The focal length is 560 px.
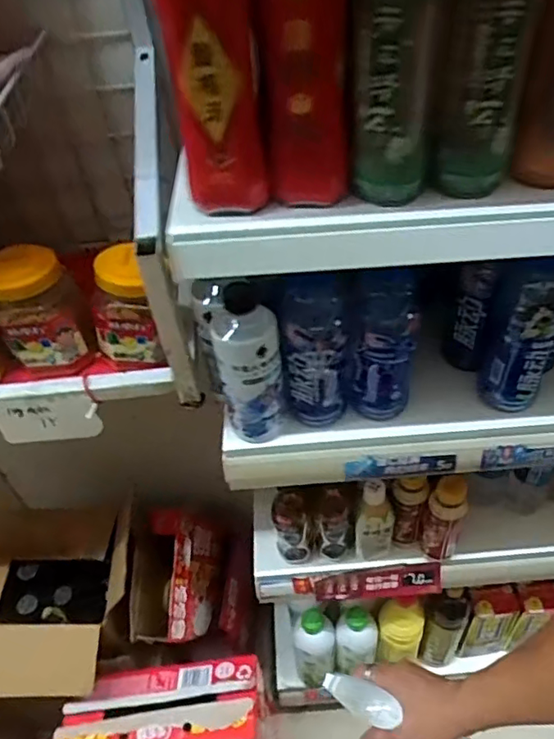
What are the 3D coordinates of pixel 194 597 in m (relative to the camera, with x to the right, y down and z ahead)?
(-0.136, 0.381, 0.917)

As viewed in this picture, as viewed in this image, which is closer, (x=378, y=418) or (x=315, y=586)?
(x=378, y=418)

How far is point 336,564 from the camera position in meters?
0.853

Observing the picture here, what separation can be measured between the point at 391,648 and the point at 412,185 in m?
0.873

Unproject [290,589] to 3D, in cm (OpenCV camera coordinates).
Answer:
(2.2, 34.4, 85.1)

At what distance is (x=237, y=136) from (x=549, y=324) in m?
0.349

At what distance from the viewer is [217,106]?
0.404m

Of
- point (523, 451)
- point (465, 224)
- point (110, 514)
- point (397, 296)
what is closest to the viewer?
point (465, 224)

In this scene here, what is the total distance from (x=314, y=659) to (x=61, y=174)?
0.879 m

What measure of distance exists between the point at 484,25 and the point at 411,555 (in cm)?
70.2

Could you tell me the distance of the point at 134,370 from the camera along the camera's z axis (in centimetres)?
60.7

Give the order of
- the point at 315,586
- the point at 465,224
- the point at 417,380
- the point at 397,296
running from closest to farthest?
the point at 465,224 → the point at 397,296 → the point at 417,380 → the point at 315,586

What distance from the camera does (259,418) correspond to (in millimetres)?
614

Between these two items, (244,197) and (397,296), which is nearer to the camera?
(244,197)

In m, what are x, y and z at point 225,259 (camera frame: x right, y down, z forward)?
(-0.039, -0.084, 0.450)

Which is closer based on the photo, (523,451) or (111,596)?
(523,451)

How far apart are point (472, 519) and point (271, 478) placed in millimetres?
425

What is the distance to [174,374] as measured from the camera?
1.923 feet

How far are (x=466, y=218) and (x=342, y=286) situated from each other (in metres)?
0.138

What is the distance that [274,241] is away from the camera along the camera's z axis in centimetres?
44.3

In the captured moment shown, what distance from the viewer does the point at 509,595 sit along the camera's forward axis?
39.52 inches

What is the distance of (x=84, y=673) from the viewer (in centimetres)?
84.4

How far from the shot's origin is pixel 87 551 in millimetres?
922
